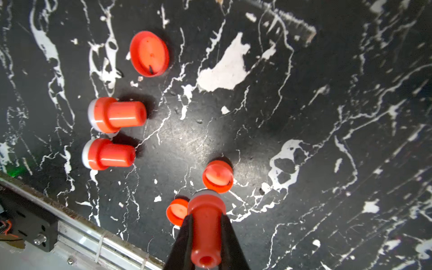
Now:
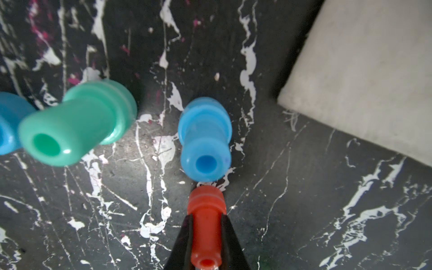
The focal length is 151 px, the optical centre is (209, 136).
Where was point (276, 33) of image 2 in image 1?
out of view
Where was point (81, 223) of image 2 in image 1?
[376, 208]
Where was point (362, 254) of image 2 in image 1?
out of view
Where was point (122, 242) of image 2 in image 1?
[385, 244]
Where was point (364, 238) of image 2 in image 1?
out of view
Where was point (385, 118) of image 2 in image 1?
out of view
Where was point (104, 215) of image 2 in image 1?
[412, 212]
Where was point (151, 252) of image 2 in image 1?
[398, 267]
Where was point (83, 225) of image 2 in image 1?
[375, 210]
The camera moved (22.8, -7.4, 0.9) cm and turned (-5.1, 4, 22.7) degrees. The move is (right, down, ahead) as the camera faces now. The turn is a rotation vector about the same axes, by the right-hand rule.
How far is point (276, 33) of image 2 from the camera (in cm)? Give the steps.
Match in image 1: out of view, so can't triangulate
Depth ~ 6.9 cm
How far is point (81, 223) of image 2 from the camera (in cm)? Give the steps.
Match in image 1: (376, 208)
Lens distortion: small, but non-square pixels can throw off triangulation
Depth ~ 11.8 cm
